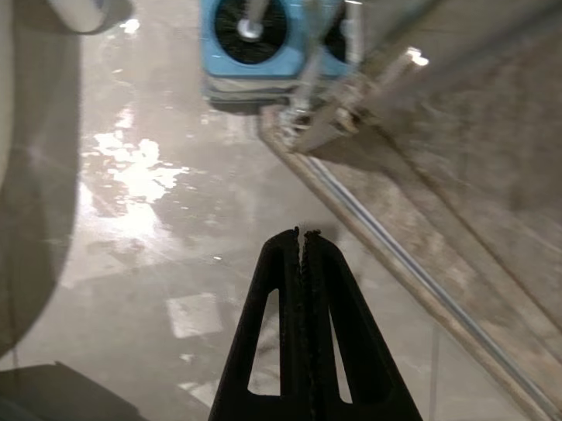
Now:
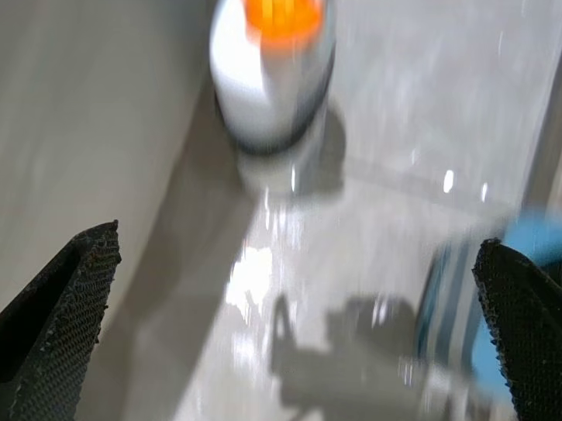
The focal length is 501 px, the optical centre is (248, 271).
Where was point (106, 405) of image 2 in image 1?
[29, 213]
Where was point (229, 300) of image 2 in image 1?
[83, 114]
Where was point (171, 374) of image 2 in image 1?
[64, 177]
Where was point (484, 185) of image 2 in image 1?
out of view
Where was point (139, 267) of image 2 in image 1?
[13, 113]
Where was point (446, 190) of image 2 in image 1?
out of view
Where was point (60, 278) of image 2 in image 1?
on the gripper
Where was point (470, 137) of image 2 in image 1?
out of view
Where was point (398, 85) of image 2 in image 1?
out of view
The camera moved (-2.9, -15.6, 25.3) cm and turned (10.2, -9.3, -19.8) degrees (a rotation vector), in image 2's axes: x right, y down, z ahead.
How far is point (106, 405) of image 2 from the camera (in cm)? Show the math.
Match in image 1: (29, 213)
Lens distortion: small
Without the rotation = (29, 213) rotated by (-10.2, 9.3, 19.8) degrees = (137, 249)
Shift in y = 249 − 405 = -156 px
Pixels from centre = 249 − 271 = -22 px
Depth = (focal length × move down − pixels from centre × move ahead) / shift = (501 × (-15.6) − (-22) × 25.3) / (-156) = (-7815.6 − (-556.6)) / (-156) = -7259 / (-156) = 46.5 cm
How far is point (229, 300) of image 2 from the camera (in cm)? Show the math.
Match in image 1: (83, 114)
Lens distortion: small
Without the rotation = (83, 114) rotated by (-10.2, 9.3, 19.8) degrees = (216, 180)
Shift in y = 180 − 300 = -120 px
Pixels from centre = 180 − 271 = -91 px
Depth = (focal length × move down − pixels from centre × move ahead) / shift = (501 × (-15.6) − (-91) × 25.3) / (-120) = (-7815.6 − (-2302.3)) / (-120) = -5513.3 / (-120) = 45.9 cm
